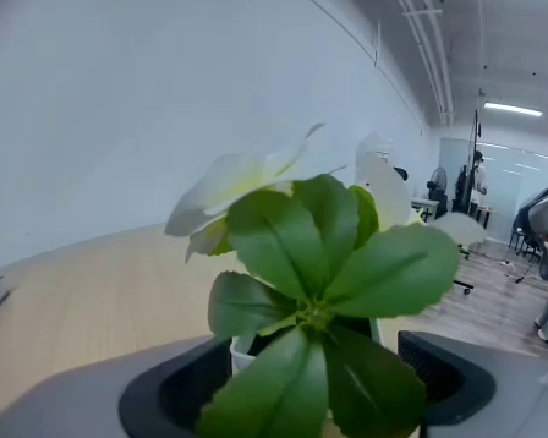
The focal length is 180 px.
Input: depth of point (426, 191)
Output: 328.4 cm
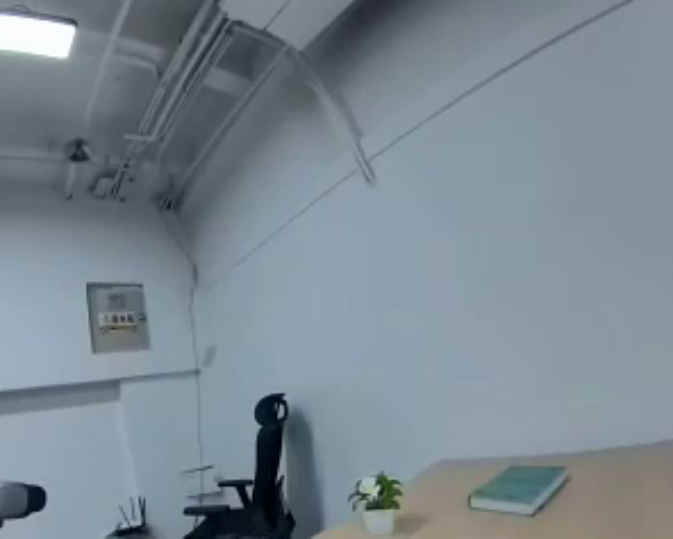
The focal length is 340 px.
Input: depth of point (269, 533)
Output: 132.5 cm
